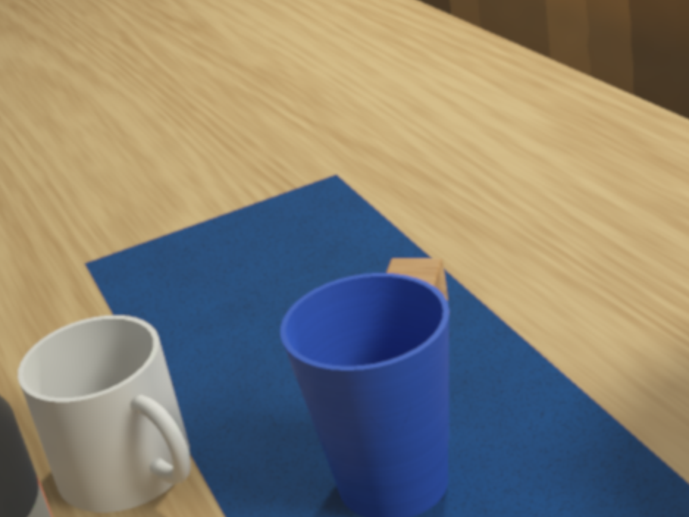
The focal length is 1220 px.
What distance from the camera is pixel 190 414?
31.20 inches

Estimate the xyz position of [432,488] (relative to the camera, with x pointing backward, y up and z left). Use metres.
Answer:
(-0.679, -0.127, -0.048)

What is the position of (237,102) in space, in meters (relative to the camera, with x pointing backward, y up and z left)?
(-1.230, 0.158, 0.108)

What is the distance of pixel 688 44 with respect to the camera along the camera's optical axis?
44.26 inches

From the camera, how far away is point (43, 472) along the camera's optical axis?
2.510ft

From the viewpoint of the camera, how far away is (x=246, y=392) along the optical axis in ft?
2.638

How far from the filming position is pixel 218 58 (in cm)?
134.7

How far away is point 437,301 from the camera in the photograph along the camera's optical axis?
660 millimetres

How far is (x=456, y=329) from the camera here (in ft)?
2.721

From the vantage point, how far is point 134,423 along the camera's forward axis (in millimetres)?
699

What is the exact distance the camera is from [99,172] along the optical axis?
44.87 inches

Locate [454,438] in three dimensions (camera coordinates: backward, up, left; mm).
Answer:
(-734, -107, -65)
